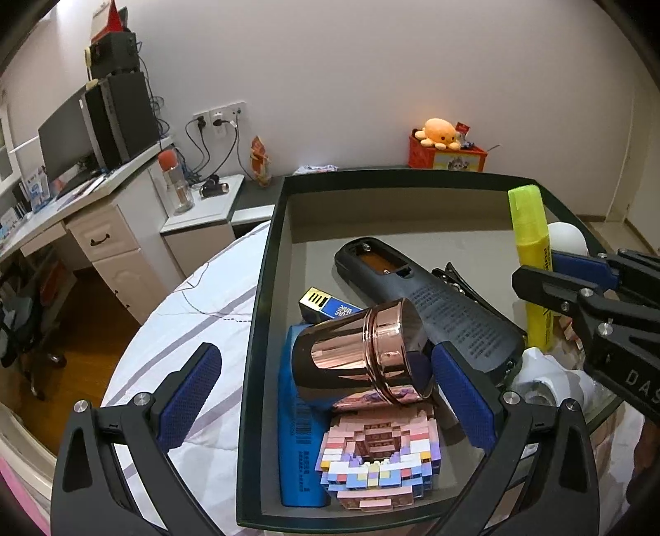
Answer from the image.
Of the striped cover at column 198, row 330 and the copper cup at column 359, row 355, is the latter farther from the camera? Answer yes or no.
No
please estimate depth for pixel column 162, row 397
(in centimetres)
6.6 cm
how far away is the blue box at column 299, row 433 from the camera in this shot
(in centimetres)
10.4 cm
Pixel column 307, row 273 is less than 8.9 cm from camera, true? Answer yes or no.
No
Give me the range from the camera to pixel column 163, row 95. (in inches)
29.8 in
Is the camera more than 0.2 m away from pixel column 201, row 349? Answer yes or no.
No
